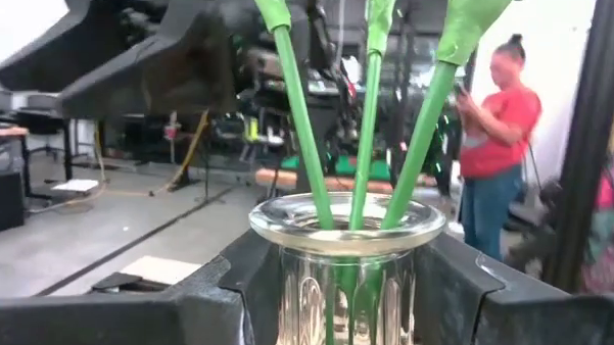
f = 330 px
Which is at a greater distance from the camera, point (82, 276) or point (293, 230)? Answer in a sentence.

Checking point (82, 276) against point (293, 230), the farther from the camera turns out to be point (82, 276).

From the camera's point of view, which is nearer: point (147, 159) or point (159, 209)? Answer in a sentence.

Between point (147, 159) and point (159, 209), the one more in the foreground is point (159, 209).

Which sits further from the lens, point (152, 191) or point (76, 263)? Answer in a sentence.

Depth comparison of point (76, 263) and point (152, 191): the farther is point (152, 191).

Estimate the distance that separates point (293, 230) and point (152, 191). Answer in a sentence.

A straight line from point (293, 230) to point (152, 191) would be 14.4 feet long.

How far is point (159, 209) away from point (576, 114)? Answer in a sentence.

The distance from point (159, 209) to point (576, 114) is 11.8 feet.

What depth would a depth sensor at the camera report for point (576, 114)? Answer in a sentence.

By my estimate, point (576, 114) is 1.4 feet from the camera.

